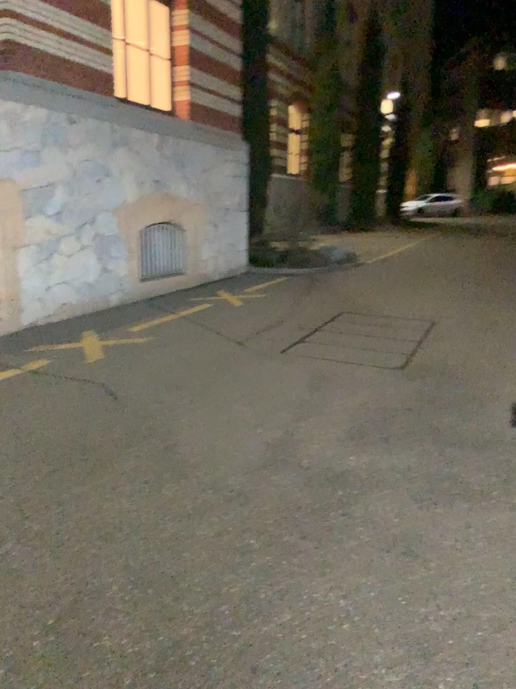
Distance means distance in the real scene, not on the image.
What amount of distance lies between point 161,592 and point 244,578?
1.08 feet

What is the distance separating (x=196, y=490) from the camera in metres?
2.94

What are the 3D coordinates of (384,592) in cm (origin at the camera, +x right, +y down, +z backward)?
(50, 99, -222)

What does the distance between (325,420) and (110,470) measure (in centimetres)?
147

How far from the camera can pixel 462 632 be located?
2.03 meters

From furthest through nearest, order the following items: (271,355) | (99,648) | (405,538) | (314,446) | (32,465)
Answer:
1. (271,355)
2. (314,446)
3. (32,465)
4. (405,538)
5. (99,648)

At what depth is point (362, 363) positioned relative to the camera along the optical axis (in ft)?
15.9

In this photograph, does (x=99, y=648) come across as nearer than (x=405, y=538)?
Yes

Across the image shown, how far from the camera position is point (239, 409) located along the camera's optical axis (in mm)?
3969

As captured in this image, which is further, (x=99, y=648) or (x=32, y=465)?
(x=32, y=465)

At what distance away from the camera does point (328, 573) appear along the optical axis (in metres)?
2.32

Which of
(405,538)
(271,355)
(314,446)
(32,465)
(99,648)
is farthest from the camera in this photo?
(271,355)

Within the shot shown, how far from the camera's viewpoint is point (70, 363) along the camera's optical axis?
479 centimetres

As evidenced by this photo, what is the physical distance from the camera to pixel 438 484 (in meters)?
3.04

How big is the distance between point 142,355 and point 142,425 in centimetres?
133

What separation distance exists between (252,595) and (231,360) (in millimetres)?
2762

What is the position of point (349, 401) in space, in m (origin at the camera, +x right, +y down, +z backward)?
(0.67, 0.47, -4.15)

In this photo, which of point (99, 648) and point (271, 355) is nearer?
point (99, 648)

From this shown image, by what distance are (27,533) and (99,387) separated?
5.91 ft

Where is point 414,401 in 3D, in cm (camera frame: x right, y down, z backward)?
(115, 47, -416)

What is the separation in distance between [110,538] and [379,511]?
127 centimetres

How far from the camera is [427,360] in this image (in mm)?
4879

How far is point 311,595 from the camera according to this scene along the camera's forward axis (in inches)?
86.5
